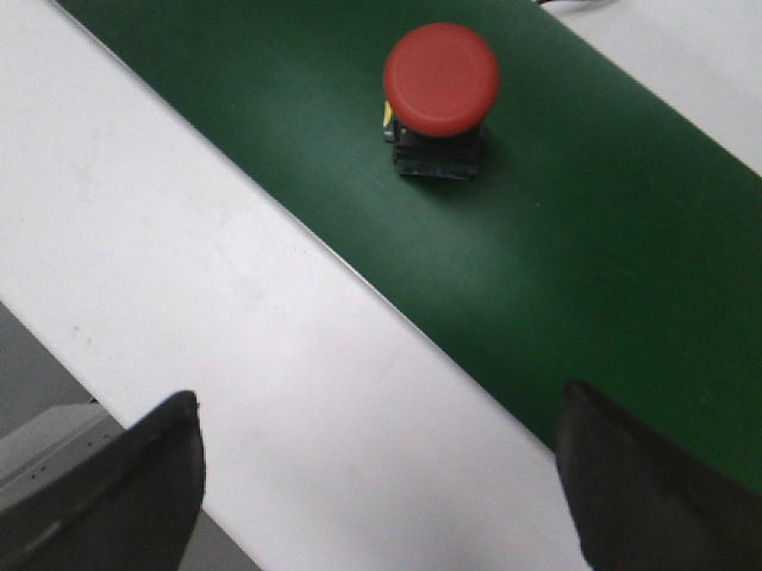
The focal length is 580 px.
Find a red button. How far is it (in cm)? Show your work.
Position in the image: (443, 70)
Opposite edges: (385, 79), (498, 79)
Size in pixels = 498 − 385 = 113 px
True size ≈ 3.7 cm
Depth = focal length × true size ÷ size in pixels = 580 × 3.7 ÷ 113 = 19.0 cm
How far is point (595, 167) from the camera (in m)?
0.26
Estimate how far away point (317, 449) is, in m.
0.32
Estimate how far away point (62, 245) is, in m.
0.34
